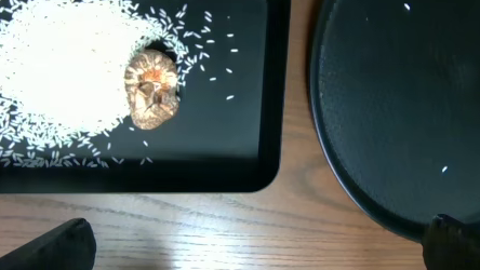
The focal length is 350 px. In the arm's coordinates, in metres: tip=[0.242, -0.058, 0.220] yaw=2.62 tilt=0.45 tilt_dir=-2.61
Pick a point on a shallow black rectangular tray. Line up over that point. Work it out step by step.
Shallow black rectangular tray: at (215, 148)
Going straight down, the gripper lands at: (200, 130)
Offset right in the picture ≈ 0.013 m
Offset up in the picture ≈ -0.017 m
Picture right, in the arm's axes = (cos(yaw), sin(yaw)) = (cos(2.62), sin(2.62)) = (-0.867, 0.498)
Picture up, in the arm's axes = (-sin(yaw), cos(yaw)) = (-0.498, -0.867)
Move = offset right × picture right + offset up × picture up = 0.013 × (-0.867, 0.498) + (-0.017) × (-0.498, -0.867) = (-0.003, 0.021) m
Goal = tip + move = (0.242, -0.058) + (-0.003, 0.021) = (0.239, -0.037) m
Length of the move = √((-0.003)² + 0.021²) = 0.021 m
Lined up already (within 0.02 m)? 0.021 ≥ 0.02, so no
